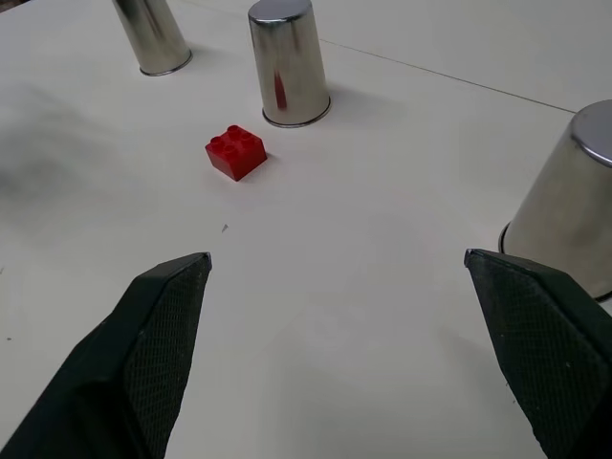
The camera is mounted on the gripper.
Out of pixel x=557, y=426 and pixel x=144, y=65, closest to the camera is pixel x=557, y=426.
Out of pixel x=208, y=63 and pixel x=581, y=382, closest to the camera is pixel x=581, y=382.
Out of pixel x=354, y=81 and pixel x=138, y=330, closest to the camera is pixel x=138, y=330.
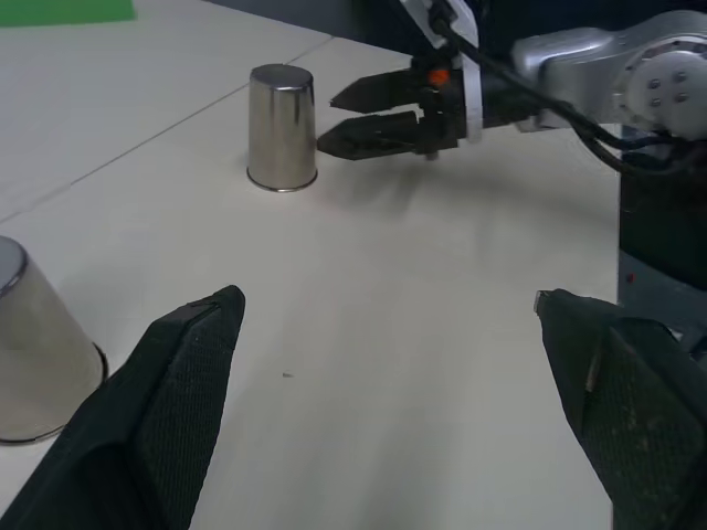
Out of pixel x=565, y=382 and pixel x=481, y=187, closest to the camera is pixel x=565, y=382.
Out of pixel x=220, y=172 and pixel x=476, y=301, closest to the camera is pixel x=476, y=301.
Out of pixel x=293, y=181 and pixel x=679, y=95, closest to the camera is pixel x=679, y=95.
